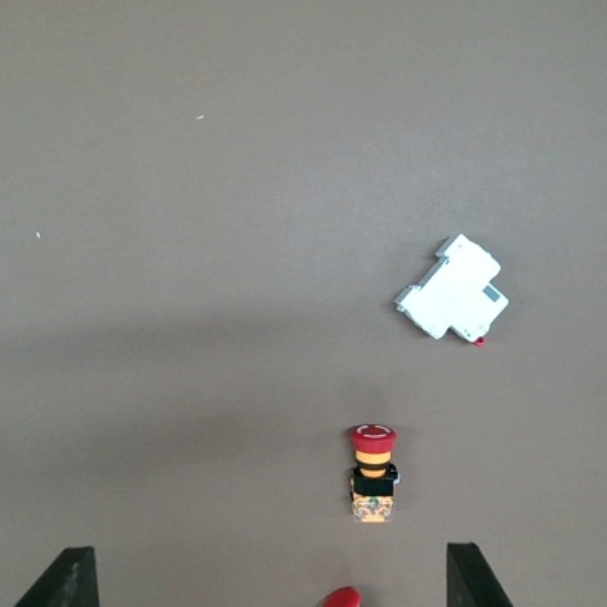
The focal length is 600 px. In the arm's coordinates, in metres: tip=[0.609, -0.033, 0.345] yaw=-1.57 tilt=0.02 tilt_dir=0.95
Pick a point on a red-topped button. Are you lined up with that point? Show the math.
Red-topped button: at (371, 437)
Where the gripper would land: (300, 365)
Error right in the image ≈ 0.058 m
Error up in the image ≈ -0.058 m
Image right, in the arm's axes = (cos(yaw), sin(yaw)) = (cos(-1.57), sin(-1.57)) = (0.001, -1.000)
Image up, in the arm's axes = (-sin(yaw), cos(yaw)) = (1.000, 0.001)
Move = error right × image right + error up × image up = 0.058 × (0.001, -1.000) + (-0.058) × (1.000, 0.001) = (-0.058, -0.058) m
New position = tip + move = (0.609, -0.033) + (-0.058, -0.058) = (0.551, -0.091) m
Length of the move = √((-0.058)² + (-0.058)²) = 0.082 m
Lined up (within 0.02 m)? 0.082 ≥ 0.02, so no
